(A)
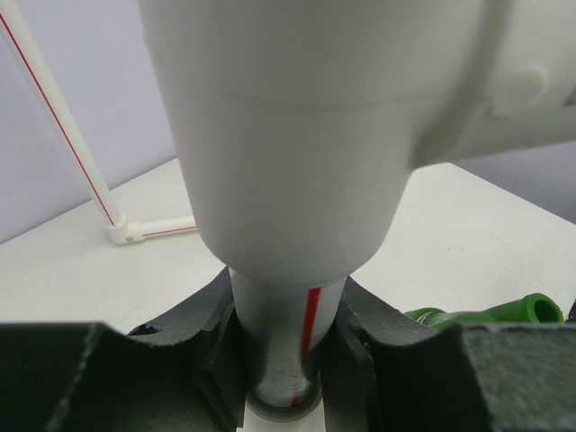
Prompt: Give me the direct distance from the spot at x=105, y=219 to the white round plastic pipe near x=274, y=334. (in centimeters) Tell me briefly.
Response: Roughly 51.7 cm in a straight line.

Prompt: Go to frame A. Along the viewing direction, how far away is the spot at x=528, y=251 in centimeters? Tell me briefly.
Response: Close to 57.9 cm.

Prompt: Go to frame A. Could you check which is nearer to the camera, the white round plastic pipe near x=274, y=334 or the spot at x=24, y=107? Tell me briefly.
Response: The white round plastic pipe near x=274, y=334 is the nearer one.

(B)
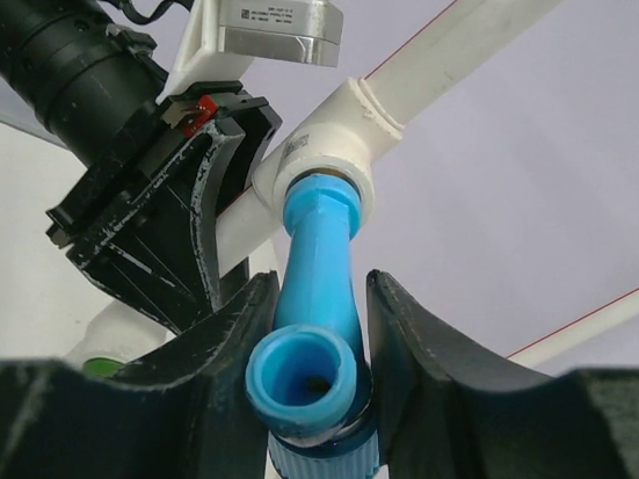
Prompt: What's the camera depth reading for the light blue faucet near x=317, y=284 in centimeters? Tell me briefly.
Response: About 11.5 cm from the camera.

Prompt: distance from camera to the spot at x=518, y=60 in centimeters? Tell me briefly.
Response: Estimated at 75.1 cm.

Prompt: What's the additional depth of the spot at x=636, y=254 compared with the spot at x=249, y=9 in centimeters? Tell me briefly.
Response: Roughly 41.5 cm.

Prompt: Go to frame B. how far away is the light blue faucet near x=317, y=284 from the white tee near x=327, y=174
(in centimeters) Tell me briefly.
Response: About 5.6 cm, straight-line.

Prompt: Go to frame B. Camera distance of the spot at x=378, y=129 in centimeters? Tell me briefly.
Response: 17.4 cm, roughly.

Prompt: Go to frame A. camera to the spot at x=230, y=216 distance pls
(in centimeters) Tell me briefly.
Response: 6.3 cm.

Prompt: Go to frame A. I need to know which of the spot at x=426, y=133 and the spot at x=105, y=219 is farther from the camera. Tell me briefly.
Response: It would be the spot at x=105, y=219.

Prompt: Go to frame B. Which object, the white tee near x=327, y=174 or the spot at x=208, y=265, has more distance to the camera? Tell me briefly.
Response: The spot at x=208, y=265 sits farther back.

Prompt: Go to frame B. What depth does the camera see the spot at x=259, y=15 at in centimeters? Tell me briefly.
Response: Estimated at 16.1 cm.

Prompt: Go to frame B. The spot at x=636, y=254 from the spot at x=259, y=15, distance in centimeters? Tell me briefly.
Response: They're about 60.9 cm apart.

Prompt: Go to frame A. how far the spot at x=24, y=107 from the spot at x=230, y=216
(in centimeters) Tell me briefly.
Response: roughly 58.0 cm

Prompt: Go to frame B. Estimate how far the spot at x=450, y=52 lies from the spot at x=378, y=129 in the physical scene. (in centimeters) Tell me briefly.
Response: Roughly 3.7 cm in a straight line.

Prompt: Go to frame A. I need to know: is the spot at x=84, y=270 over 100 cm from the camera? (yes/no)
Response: no

